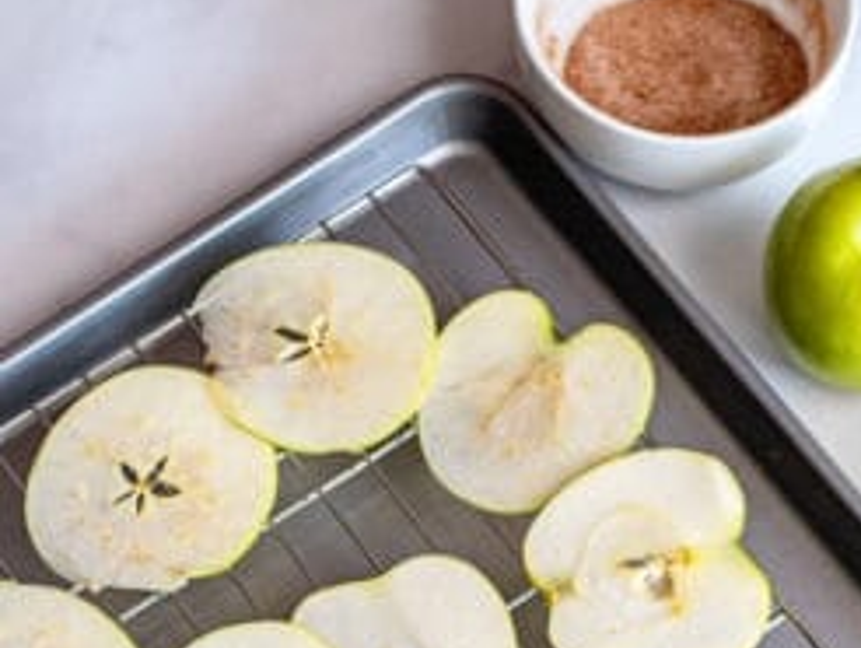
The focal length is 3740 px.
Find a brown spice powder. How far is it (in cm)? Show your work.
Position in the image: (687, 61)
Endpoints: (565, 61), (806, 68)
Apparent span = sqrt((806 - 565)^2 + (68 - 61)^2) = 241 px
Actual span: about 7.5 cm
Distance from the camera = focal length * actual span / apparent span = 3740 * 7.5 / 241 = 116.4 cm
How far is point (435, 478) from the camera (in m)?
1.138
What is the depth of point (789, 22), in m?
1.170
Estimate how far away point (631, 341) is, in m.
1.135
